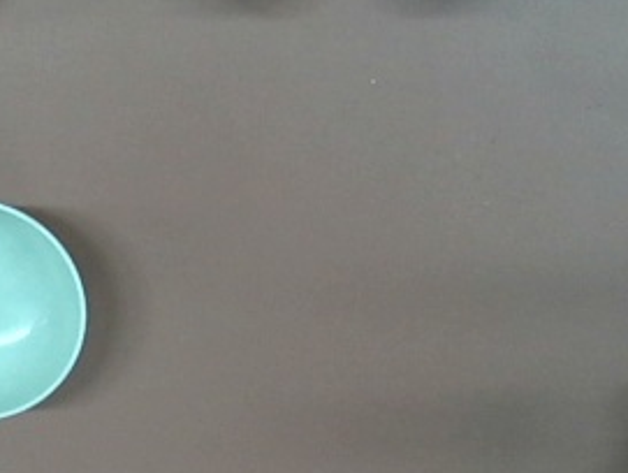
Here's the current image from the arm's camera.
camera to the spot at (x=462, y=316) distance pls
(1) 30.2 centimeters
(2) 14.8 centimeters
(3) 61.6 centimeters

3

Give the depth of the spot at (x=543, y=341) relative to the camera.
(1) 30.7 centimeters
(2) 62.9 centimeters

2

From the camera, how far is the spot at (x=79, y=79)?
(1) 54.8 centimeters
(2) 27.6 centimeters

1

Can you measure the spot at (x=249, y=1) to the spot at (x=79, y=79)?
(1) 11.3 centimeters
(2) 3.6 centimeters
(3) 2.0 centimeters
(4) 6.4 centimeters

1

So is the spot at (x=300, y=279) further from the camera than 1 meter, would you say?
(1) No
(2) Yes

1

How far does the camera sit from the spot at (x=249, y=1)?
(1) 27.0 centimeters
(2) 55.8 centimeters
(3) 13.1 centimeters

2

